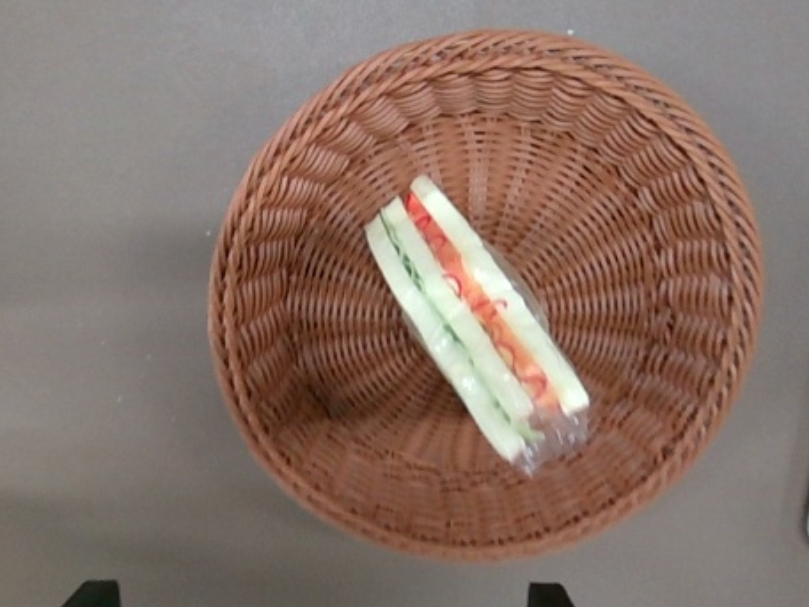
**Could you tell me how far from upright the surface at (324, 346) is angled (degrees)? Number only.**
81

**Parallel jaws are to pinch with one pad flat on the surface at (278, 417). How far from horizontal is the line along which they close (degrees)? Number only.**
29

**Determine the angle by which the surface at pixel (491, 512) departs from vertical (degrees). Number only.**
35

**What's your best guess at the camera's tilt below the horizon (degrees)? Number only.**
75

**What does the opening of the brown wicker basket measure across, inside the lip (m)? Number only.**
0.273

